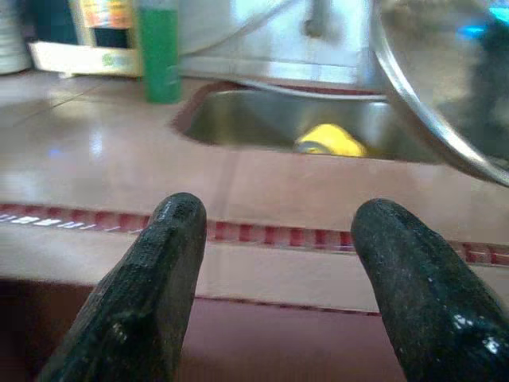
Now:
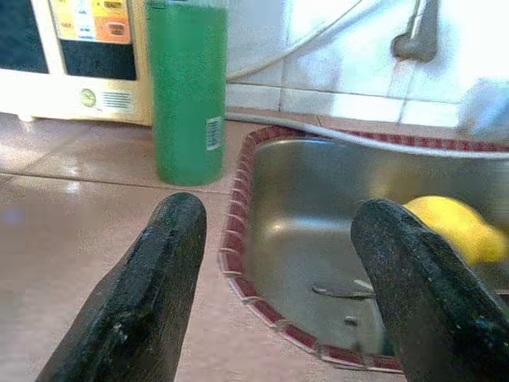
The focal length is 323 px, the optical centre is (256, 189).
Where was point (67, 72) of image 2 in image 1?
[94, 45]
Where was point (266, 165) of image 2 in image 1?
[215, 104]
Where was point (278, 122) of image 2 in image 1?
[228, 79]
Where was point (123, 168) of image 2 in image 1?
[127, 97]
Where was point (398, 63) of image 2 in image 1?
[309, 39]
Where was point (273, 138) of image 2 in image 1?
[222, 89]
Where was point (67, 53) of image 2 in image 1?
[94, 34]
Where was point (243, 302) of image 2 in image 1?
[173, 134]
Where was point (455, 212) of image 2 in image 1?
[333, 132]
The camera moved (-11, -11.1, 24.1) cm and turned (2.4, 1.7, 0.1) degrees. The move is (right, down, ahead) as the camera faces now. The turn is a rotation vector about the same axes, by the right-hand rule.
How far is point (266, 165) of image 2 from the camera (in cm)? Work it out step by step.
In image 1: (215, 104)
Lens distortion: small
With the camera's turn undone = (215, 104) rotated by (-2.4, -1.7, -0.1) degrees = (206, 118)
Disparity in x = 206 - 266 = -60 px
Pixels from centre = 206 - 256 = -50 px
Depth = (focal length * move right - pixels from centre * move ahead) / disparity = (323 * (-11) - (-50) * 24.1) / (-60) = (-3553 - (-1205)) / (-60) = -2348 / (-60) = 39.1 cm
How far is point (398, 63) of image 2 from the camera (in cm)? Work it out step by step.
In image 1: (309, 39)
Lens distortion: small
With the camera's turn undone = (309, 39) rotated by (-2.4, -1.7, -0.1) degrees = (298, 56)
Disparity in x = 298 - 398 = -100 px
Pixels from centre = 298 - 256 = 42 px
Depth = (focal length * move right - pixels from centre * move ahead) / disparity = (323 * (-11) - 42 * 24.1) / (-100) = (-3553 - 1012.2) / (-100) = -4565.2 / (-100) = 45.7 cm
